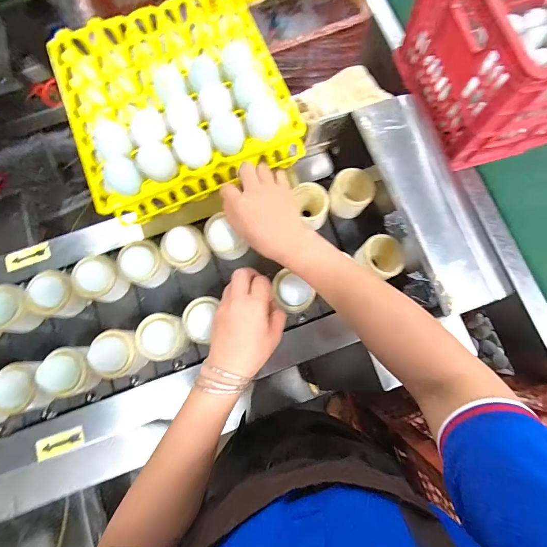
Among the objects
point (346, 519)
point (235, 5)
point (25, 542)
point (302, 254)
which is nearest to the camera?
point (346, 519)

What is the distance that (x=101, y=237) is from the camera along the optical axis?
1.819ft

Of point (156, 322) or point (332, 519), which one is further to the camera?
point (156, 322)

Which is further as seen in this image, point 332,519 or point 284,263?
point 284,263

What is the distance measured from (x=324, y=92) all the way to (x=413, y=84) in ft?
0.877

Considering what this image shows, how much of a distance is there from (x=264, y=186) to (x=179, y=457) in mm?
315

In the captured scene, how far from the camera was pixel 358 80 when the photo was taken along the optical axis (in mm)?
533

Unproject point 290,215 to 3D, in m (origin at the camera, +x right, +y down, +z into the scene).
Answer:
(0.020, -0.070, 0.395)

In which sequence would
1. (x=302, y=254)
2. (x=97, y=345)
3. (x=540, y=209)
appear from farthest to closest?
(x=540, y=209)
(x=97, y=345)
(x=302, y=254)

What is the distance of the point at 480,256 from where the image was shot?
616mm

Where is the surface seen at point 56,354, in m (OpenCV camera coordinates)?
(-0.285, 0.106, 0.448)

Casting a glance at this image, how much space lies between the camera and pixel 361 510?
25.0 cm

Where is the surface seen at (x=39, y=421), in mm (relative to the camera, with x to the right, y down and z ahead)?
(-330, 208, 484)

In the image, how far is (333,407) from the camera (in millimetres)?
1322

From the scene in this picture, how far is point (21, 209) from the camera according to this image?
128.5 centimetres

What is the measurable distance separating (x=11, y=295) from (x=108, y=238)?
0.155m

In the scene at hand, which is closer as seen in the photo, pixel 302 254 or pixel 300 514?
pixel 300 514

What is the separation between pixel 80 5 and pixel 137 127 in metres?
0.394

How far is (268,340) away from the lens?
38.8 cm

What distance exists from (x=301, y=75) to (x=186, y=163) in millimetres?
354

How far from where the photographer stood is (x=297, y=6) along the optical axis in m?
0.736

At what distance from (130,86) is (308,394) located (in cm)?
64.8

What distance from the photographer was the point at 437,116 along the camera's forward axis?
24.79 inches
